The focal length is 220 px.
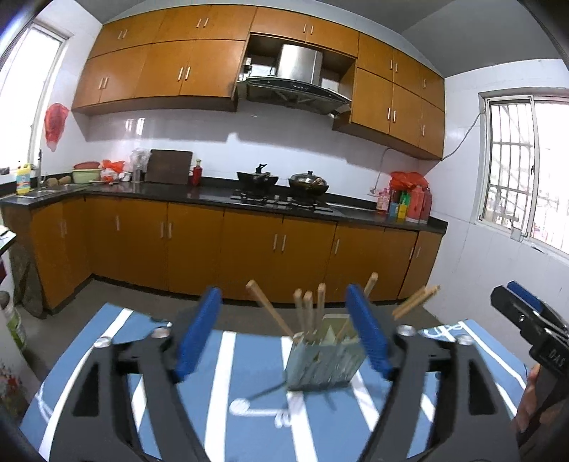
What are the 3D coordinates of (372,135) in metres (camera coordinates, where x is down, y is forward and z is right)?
(-0.857, 1.727, 0.793)

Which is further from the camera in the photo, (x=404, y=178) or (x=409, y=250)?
(x=404, y=178)

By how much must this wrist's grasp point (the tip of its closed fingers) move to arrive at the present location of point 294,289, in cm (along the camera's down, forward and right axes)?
(39.5, 144.9, 7.8)

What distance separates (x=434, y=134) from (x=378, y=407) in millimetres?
2270

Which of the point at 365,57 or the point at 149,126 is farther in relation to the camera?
the point at 149,126

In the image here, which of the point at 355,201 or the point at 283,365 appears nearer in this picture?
the point at 283,365

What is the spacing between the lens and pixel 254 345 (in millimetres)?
425

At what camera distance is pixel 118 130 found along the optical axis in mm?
1514

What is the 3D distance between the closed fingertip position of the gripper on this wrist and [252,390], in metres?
0.310

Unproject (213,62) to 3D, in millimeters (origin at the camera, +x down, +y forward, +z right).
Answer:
(-1243, 1211, -516)

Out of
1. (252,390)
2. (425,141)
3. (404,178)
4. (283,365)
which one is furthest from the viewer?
(404,178)

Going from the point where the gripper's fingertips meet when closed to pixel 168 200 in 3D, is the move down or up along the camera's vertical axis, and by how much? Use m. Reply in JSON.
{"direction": "up", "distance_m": 0.225}

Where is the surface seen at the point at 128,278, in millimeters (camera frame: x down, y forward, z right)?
(366, 1350, -1186)

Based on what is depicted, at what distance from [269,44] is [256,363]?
2.049m

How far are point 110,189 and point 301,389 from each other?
1675 millimetres

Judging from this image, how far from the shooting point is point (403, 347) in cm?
7.4

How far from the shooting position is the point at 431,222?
1861mm

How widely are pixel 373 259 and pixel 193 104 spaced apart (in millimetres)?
1921

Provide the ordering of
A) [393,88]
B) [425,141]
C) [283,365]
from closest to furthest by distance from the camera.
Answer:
[283,365] < [393,88] < [425,141]

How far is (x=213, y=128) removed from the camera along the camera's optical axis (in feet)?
5.568

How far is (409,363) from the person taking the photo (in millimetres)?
62

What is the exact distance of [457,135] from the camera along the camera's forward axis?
1.479m

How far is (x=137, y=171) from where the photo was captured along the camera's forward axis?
157.1 centimetres

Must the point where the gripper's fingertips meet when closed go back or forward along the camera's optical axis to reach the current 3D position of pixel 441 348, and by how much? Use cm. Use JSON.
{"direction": "back", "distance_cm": 6.1}

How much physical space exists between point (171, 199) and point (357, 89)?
162.3cm

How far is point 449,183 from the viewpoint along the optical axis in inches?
64.70

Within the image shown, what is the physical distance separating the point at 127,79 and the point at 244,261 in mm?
1773
